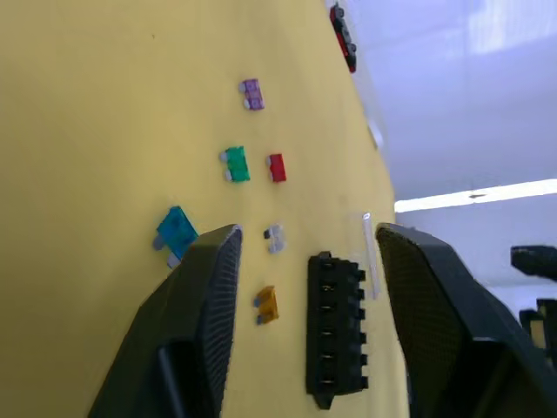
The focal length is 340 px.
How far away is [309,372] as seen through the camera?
225 millimetres

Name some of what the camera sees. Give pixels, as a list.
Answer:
- clear cover (370, 262)

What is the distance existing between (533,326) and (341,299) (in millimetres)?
141

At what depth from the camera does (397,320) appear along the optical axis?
0.280 ft

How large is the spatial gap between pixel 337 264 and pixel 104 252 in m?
0.184

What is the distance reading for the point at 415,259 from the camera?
2.92 inches

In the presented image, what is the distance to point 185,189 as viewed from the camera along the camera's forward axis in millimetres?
142

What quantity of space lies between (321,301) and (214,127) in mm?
145

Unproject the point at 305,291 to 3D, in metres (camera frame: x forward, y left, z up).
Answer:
(0.248, -0.018, -0.062)

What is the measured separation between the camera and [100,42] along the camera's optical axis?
0.115 m

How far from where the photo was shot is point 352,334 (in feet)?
0.785

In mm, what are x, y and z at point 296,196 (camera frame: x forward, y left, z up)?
(259, -12, 8)

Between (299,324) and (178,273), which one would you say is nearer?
(178,273)

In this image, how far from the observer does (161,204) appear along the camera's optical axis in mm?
127

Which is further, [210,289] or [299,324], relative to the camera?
[299,324]

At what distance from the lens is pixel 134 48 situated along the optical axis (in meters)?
0.129

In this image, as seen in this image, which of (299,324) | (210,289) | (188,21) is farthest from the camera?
(299,324)

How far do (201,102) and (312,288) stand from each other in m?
0.153
